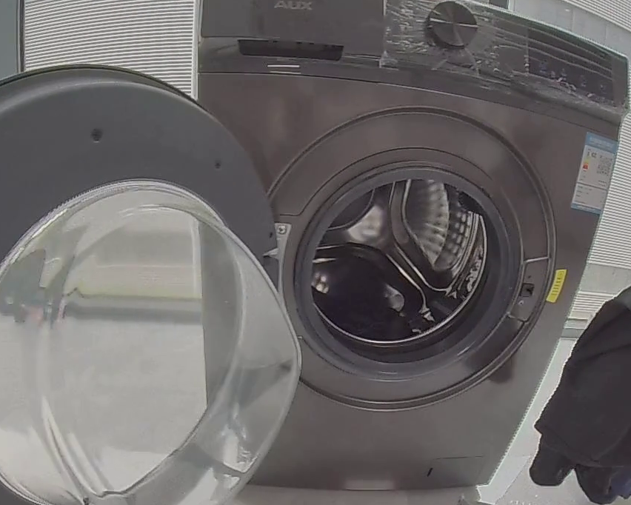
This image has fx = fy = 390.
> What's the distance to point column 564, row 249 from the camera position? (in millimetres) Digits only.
542
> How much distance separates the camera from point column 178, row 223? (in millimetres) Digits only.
313
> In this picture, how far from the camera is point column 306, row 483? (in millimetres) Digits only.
663
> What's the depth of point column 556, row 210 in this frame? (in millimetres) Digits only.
522
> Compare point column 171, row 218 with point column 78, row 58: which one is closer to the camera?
point column 171, row 218
